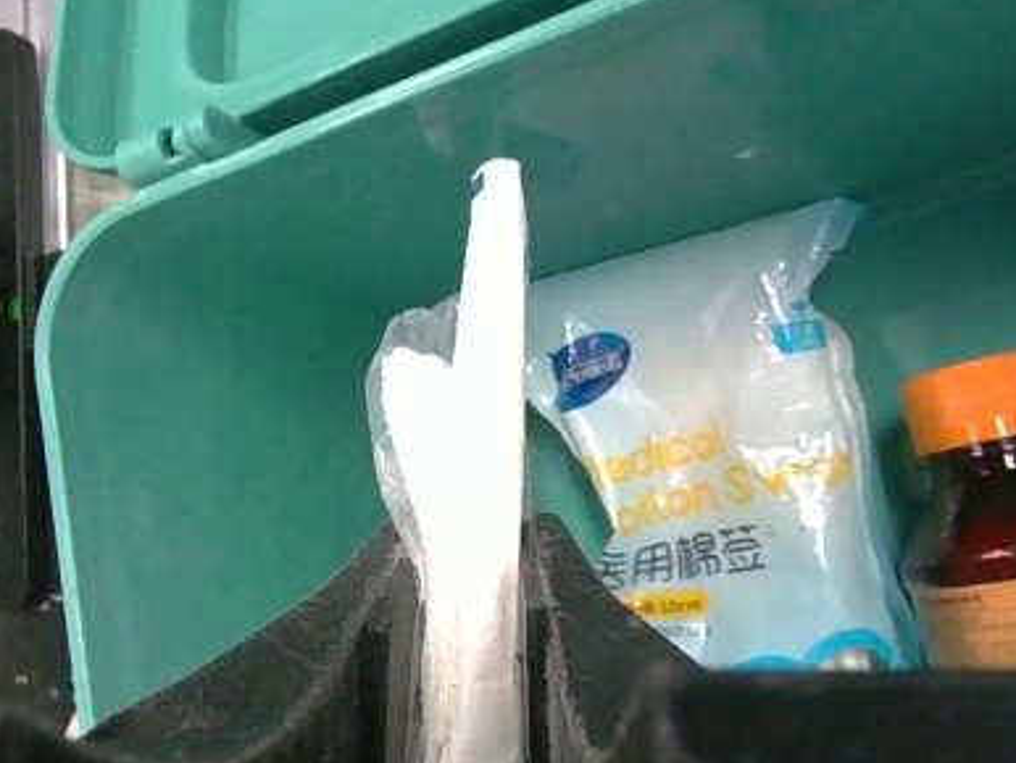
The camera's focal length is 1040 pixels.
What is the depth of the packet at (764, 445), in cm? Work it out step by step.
Physical size ≈ 6.0 cm
Endpoints: (584, 467), (867, 433)
Apparent size = √((867 - 584)² + (467 - 433)²) = 285 px
Depth = focal length · physical size / apparent size = 1040 · 6.0 / 285 = 21.9 cm
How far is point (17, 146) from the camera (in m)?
0.346
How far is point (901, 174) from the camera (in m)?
0.213
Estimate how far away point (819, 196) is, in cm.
21.8
